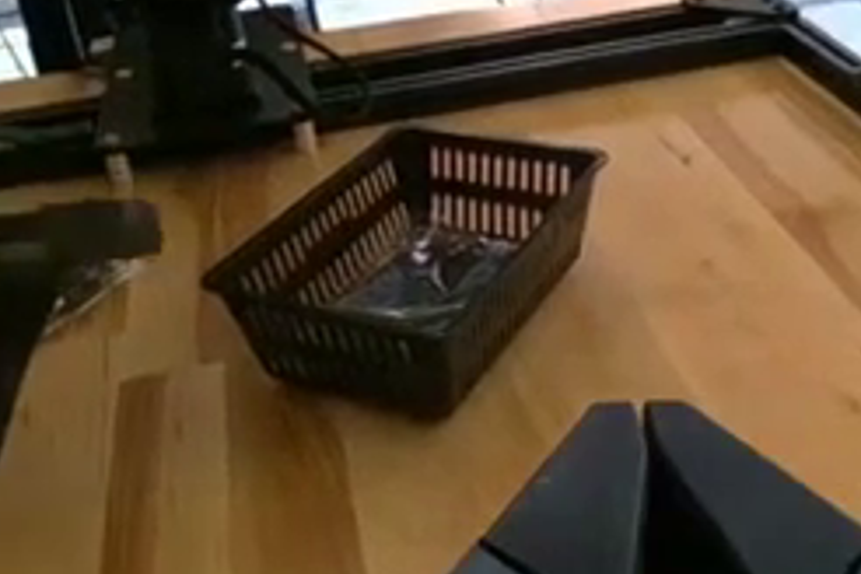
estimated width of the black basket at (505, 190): 17 cm.
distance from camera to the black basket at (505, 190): 54 cm.
